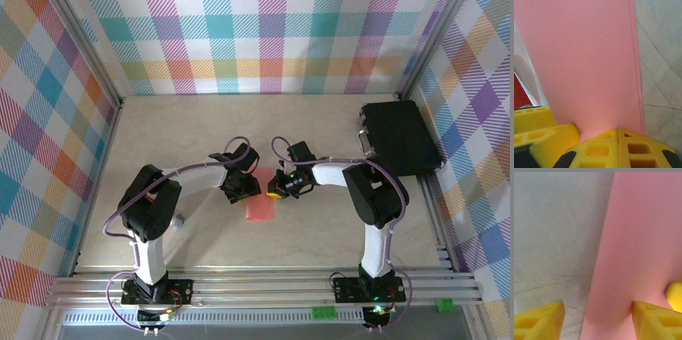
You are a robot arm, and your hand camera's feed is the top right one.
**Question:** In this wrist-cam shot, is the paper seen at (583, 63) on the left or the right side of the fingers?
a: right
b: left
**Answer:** b

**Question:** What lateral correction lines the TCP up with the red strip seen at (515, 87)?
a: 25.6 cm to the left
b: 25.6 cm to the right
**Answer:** a

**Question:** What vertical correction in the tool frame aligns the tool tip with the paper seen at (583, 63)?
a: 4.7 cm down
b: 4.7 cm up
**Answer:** b

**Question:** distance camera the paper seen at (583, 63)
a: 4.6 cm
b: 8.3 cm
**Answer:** b

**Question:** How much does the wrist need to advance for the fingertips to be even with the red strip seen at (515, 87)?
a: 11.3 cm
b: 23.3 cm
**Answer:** b

